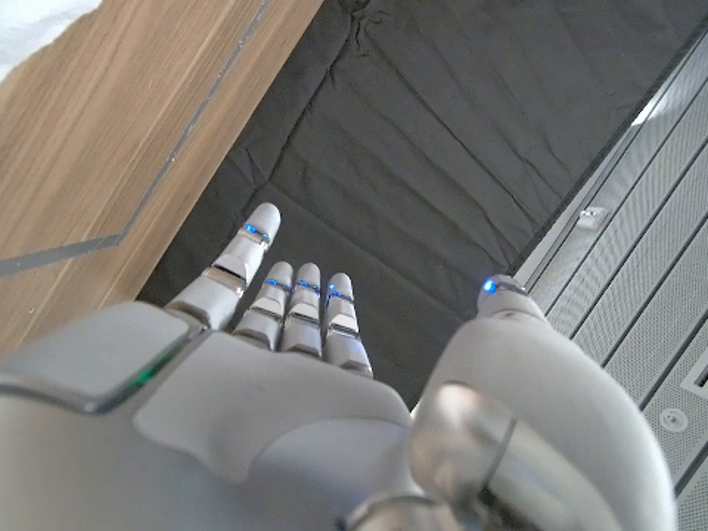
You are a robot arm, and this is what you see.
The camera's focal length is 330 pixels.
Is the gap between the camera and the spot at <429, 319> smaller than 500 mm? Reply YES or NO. NO
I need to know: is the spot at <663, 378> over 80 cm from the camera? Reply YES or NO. YES
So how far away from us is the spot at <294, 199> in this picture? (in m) Depth: 0.818 m.
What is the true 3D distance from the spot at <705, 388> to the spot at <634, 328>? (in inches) Around 12.5 in, point to point.
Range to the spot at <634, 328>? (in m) I'd say 1.325 m.
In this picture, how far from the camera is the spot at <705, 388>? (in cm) Maybe 103.7 cm.
